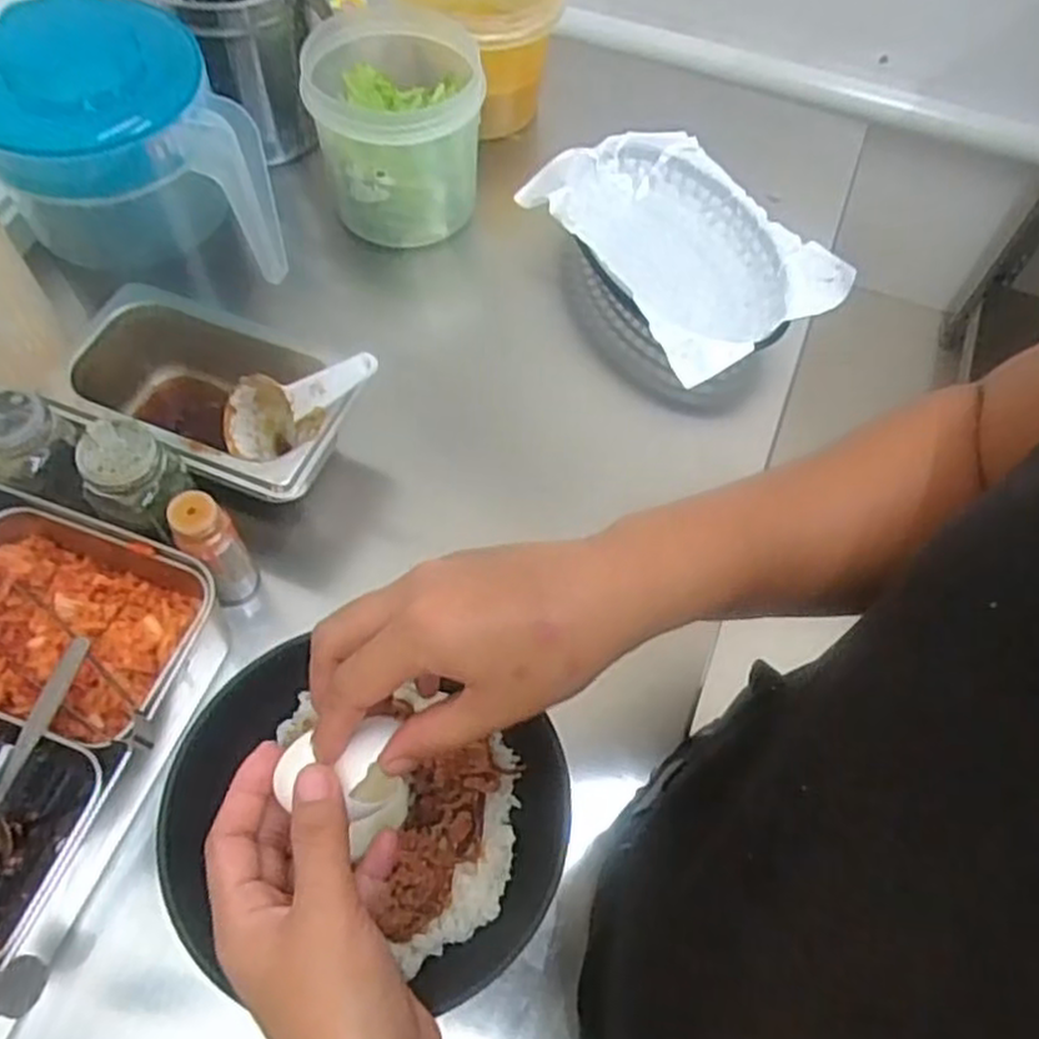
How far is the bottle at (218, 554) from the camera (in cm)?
47.1
